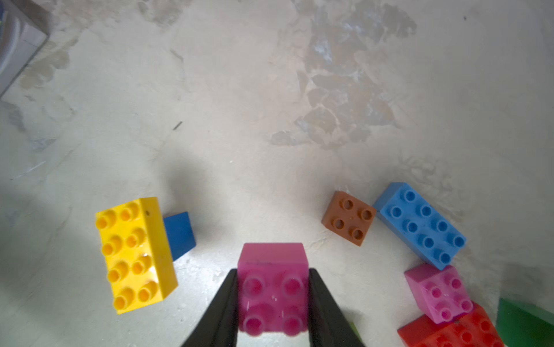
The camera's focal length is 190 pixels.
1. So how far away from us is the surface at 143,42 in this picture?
7.9 inches
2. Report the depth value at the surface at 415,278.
6.4 inches
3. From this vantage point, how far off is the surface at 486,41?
7.3 inches
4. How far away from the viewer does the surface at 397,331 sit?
6.8 inches
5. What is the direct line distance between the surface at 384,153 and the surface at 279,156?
3.9 inches
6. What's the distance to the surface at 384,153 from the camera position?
7.2 inches
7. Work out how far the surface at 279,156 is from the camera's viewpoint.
7.3 inches
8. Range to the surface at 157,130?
7.6 inches
